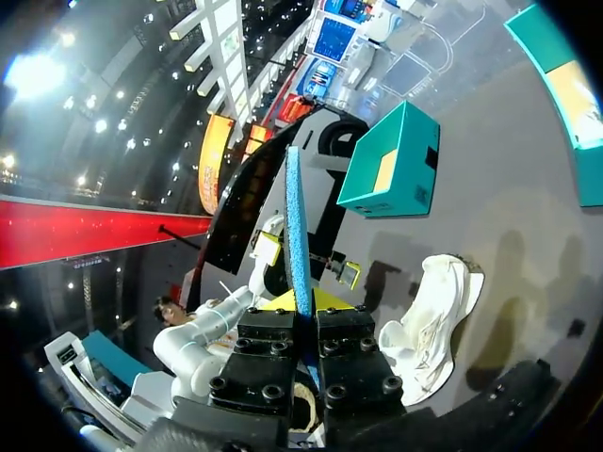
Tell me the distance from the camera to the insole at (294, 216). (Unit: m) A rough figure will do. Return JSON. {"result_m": 0.10}
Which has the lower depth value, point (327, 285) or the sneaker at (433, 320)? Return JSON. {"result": "sneaker at (433, 320)"}
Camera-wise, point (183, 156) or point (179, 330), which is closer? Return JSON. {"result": "point (179, 330)"}
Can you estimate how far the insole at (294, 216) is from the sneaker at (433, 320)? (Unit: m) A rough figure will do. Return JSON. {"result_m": 0.26}
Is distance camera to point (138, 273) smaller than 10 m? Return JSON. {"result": true}
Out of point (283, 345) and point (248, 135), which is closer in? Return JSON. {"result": "point (283, 345)"}
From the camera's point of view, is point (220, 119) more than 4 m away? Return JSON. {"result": true}
